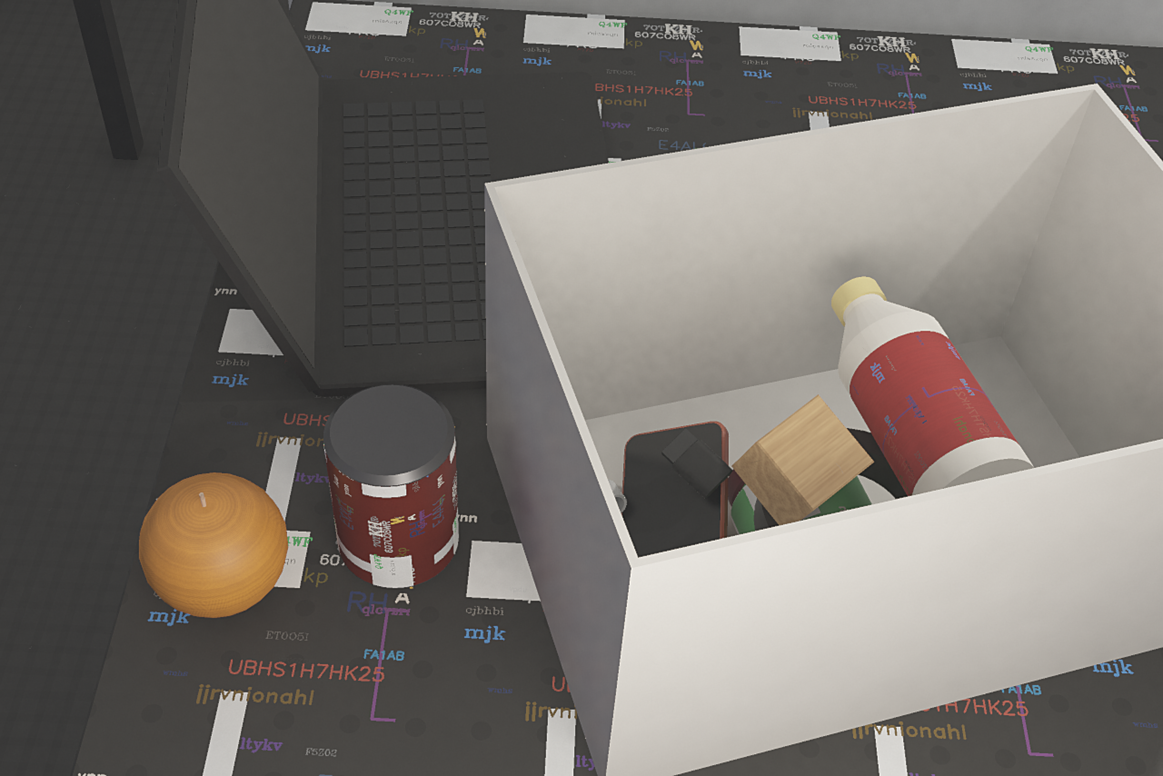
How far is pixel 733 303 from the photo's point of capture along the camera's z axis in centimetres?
92.5

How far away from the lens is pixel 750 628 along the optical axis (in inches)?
27.83

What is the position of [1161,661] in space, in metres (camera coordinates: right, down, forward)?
(0.347, 0.163, 0.871)

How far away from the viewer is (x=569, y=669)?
2.720 feet

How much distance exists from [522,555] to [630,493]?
3.02 inches

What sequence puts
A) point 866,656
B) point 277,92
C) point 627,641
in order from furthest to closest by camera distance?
1. point 277,92
2. point 866,656
3. point 627,641

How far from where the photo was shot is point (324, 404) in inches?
38.31

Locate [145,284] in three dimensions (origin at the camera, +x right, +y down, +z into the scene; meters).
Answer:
(-0.691, -0.164, 2.313)

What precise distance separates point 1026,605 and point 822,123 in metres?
0.533

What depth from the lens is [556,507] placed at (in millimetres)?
773

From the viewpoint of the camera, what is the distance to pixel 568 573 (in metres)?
0.777

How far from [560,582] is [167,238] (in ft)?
5.738

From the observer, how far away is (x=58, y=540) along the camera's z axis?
198.8cm

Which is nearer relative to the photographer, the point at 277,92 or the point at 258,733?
the point at 258,733

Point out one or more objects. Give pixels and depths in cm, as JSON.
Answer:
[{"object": "block", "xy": [801, 462], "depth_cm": 75.8}, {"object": "can", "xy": [392, 484], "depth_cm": 80.0}]

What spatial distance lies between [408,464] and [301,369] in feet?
0.592

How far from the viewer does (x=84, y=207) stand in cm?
242.3

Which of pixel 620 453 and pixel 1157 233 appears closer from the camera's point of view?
pixel 1157 233
